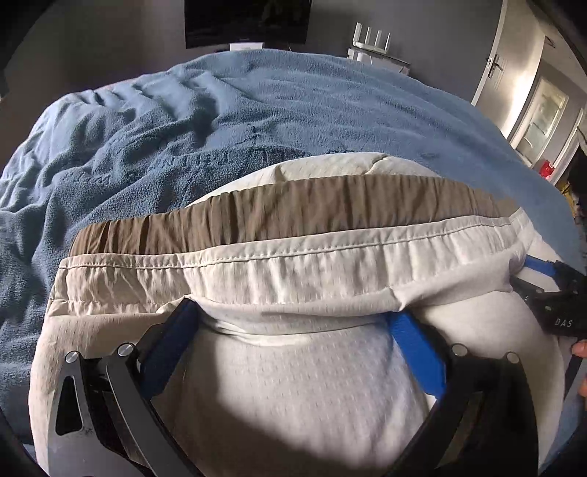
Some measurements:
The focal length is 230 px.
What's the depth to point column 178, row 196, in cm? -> ~18.1 centimeters
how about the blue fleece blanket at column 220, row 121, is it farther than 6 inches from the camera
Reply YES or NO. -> YES
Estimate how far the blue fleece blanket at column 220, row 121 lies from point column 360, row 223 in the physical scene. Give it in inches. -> ~9.8 inches
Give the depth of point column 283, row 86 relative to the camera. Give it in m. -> ~0.335 meters
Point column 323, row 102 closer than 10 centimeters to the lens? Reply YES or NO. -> NO
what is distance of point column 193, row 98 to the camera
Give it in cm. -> ~27.5 centimeters
